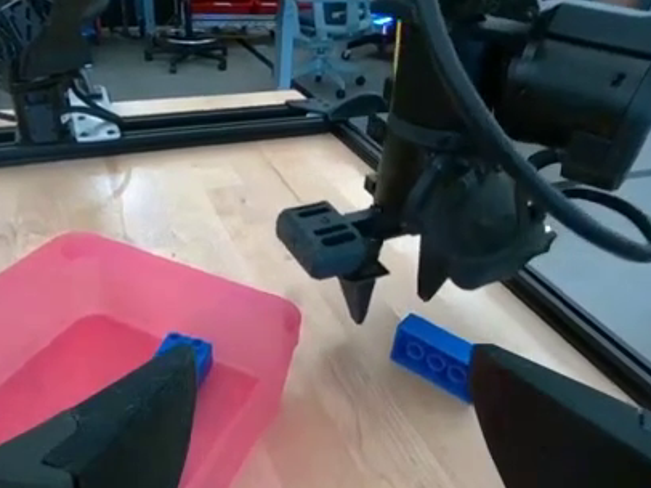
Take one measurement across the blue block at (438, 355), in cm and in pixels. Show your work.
True span ≈ 3.4 cm
Edge pixels: (427, 377), (450, 333)
Apparent span = √((450 − 427)² + (377 − 333)²) = 50 px
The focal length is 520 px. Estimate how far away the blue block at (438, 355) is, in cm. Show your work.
Distance = focal length × true span / apparent span = 520 × 3.4 / 50 = 35.4 cm
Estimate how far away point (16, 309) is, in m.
0.331
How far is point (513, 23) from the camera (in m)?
0.237
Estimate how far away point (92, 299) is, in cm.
38.2
